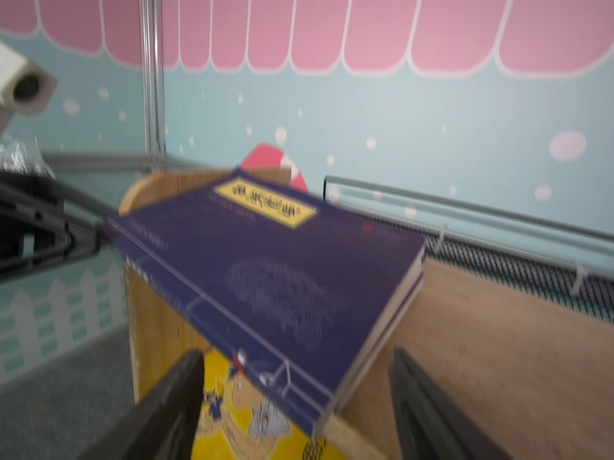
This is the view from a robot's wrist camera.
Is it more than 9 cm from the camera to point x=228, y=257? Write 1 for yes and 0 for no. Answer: 1
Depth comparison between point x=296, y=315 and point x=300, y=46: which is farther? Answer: Point x=300, y=46.
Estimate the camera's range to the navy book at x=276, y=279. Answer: ~13.9 cm.
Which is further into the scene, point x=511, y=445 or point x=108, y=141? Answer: Point x=108, y=141.
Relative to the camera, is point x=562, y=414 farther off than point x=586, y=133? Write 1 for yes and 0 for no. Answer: 0
